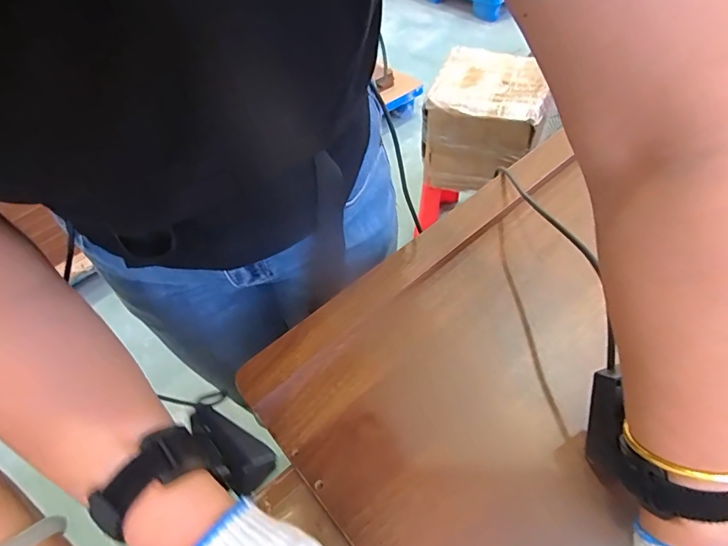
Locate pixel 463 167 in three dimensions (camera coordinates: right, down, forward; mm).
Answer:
(273, -291, 1203)

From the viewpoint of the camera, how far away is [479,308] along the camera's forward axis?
42.5 cm

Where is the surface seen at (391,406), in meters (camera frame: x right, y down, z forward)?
(0.023, 0.113, 0.372)

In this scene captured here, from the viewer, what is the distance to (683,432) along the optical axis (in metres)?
0.21

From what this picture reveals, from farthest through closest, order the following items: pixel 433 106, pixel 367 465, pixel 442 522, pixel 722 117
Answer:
pixel 433 106 → pixel 367 465 → pixel 442 522 → pixel 722 117

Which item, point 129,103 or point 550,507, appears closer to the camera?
point 129,103

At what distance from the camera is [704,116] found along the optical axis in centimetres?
15.1

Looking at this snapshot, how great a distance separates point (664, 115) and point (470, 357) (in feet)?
0.89

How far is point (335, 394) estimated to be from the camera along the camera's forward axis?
14.92 inches

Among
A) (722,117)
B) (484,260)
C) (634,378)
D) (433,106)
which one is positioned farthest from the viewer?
(433,106)

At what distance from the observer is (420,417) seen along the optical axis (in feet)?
1.19

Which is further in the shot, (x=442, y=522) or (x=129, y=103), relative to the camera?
(x=442, y=522)

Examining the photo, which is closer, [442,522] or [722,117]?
[722,117]

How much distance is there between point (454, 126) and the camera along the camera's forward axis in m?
1.09

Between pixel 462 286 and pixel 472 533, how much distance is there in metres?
0.22

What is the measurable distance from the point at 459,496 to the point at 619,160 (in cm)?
25.3

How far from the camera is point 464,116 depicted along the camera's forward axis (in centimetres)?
107.2

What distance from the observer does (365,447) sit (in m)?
0.35

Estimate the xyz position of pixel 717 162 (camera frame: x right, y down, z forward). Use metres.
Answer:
(0.125, -0.039, 0.155)

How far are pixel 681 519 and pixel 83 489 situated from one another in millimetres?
322

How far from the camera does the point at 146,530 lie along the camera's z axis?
0.774 ft

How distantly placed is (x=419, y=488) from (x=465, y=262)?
225mm

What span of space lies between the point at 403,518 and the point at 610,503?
144mm
